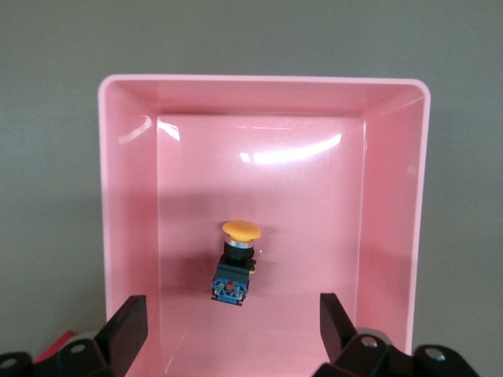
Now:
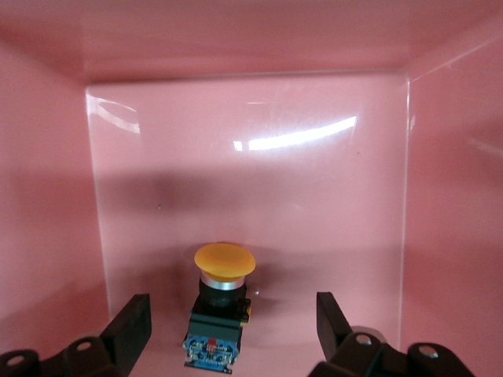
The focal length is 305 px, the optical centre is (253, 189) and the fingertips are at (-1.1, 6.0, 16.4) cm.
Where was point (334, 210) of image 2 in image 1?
[314, 204]
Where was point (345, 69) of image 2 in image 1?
[324, 113]
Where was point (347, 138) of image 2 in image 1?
[324, 157]
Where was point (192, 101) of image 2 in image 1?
[224, 128]
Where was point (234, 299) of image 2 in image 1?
[246, 255]
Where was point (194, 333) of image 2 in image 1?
[219, 276]
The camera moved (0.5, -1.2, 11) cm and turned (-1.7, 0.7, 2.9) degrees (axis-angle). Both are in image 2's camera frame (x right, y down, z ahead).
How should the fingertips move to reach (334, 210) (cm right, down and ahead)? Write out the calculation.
In image 1: (314, 204)
Lens distortion: small
With the camera's turn undone = (314, 204) rotated by (1.7, -0.7, -2.9) degrees = (311, 192)
Parallax in x = 311 - 334 = -23 px
Pixels from centre = 311 - 253 = 58 px
Depth = (focal length * move right - pixels from centre * move ahead) / parallax = (305 * 0.5 - 58 * 11) / (-23) = (152.5 - 638) / (-23) = -485.5 / (-23) = 21.1 cm
Right of the camera = (x - centre x) * depth / focal length = (334 - 253) * 21.1 / 305 = 5.6 cm
Down from the camera = (y - centre y) * depth / focal length = (210 - 189) * 21.1 / 305 = 1.5 cm
From the fingertips = (right, down, depth) - fingertips = (5.6, 1.5, 21.1) - (-1.1, 6.0, 16.4) = (6.7, -4.5, 4.7) cm
Would closing now pinch that exact spot? no
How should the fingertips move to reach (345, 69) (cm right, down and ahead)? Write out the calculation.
In image 1: (324, 113)
Lens distortion: small
With the camera's turn undone = (324, 113) rotated by (1.7, -0.7, -2.9) degrees = (316, 100)
Parallax in y = 100 - 69 = 31 px
Pixels from centre = 100 - 189 = -89 px
Depth = (focal length * move down - pixels from centre * move ahead) / parallax = (305 * (-1.2) - (-89) * 11) / 31 = (-366 - (-979)) / 31 = 613 / 31 = 19.8 cm
Right of the camera = (x - centre x) * depth / focal length = (345 - 253) * 19.8 / 305 = 6.0 cm
Down from the camera = (y - centre y) * depth / focal length = (69 - 189) * 19.8 / 305 = -7.8 cm
From the fingertips = (right, down, depth) - fingertips = (6.0, -7.8, 19.8) - (-1.1, 6.0, 16.4) = (7.1, -13.8, 3.4) cm
Would closing now pinch that exact spot? no
